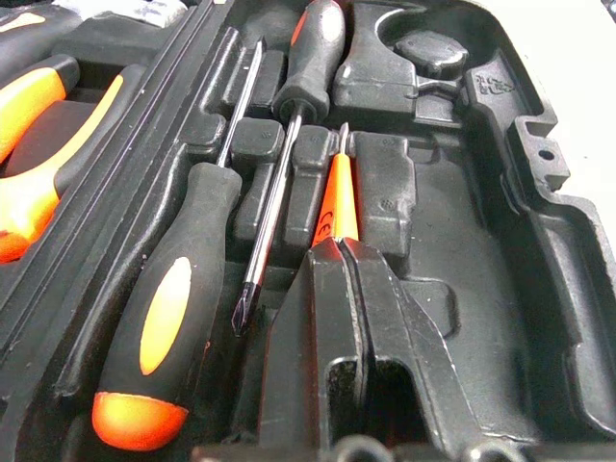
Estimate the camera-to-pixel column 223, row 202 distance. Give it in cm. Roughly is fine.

about 12 centimetres

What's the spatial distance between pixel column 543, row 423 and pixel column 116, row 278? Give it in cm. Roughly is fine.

about 12 centimetres

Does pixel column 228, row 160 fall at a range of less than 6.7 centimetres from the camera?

no

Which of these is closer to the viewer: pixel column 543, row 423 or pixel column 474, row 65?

pixel column 543, row 423

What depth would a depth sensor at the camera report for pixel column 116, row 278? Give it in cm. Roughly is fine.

about 10 centimetres

